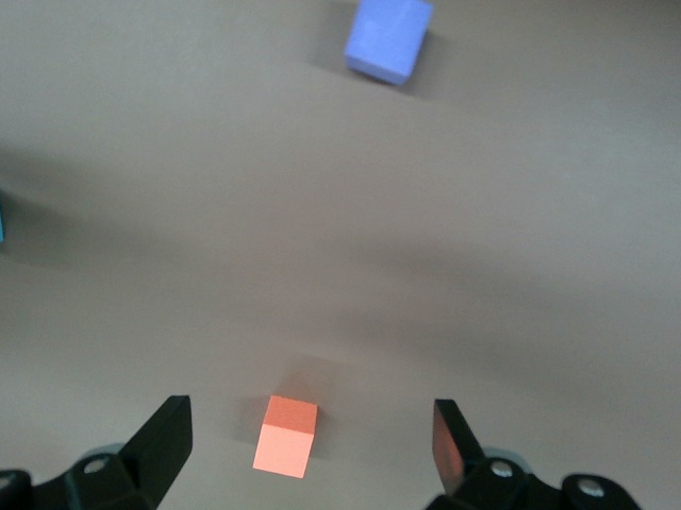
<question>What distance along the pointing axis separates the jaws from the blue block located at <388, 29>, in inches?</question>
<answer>Around 9 in forward.</answer>
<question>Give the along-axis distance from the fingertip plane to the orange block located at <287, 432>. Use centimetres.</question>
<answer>29 cm.</answer>
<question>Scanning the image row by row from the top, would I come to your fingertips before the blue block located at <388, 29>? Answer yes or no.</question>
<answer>No.</answer>
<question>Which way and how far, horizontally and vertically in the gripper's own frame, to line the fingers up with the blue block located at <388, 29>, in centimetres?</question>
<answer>Move the gripper 5 cm to the right and 23 cm up.</answer>
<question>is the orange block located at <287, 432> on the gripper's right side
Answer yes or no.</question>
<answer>no</answer>
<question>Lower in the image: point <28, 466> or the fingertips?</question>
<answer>Point <28, 466> is lower in the image.</answer>
